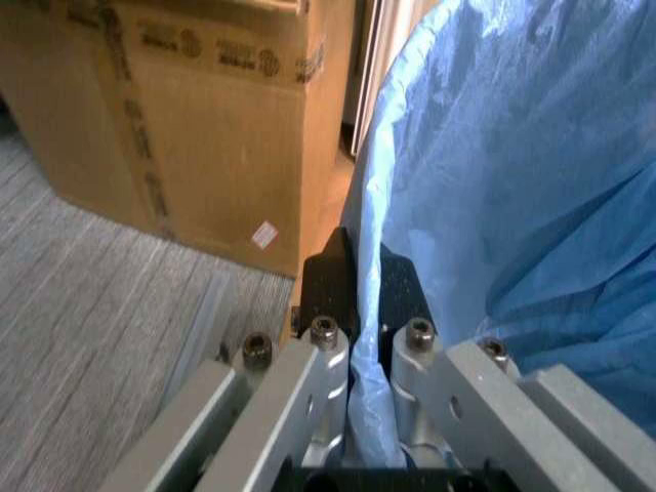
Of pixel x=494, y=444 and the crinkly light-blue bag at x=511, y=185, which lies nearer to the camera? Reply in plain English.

Of pixel x=494, y=444 and the crinkly light-blue bag at x=511, y=185, nearest the camera position is pixel x=494, y=444.

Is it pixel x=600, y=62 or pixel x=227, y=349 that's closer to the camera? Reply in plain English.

Comparing how far pixel x=600, y=62 and pixel x=227, y=349 are from the camera, the nearer is pixel x=600, y=62.

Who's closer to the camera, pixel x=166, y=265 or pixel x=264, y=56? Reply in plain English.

Of pixel x=166, y=265 and pixel x=264, y=56, the camera is closer to pixel x=264, y=56.

